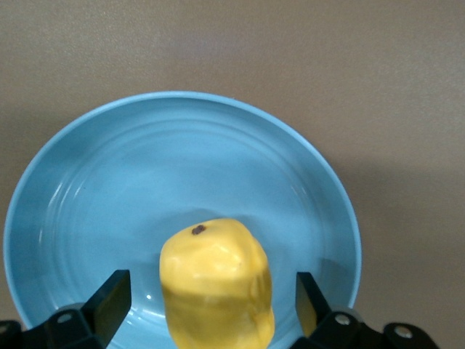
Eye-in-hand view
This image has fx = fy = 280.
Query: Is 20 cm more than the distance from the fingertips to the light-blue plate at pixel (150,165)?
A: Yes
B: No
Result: A
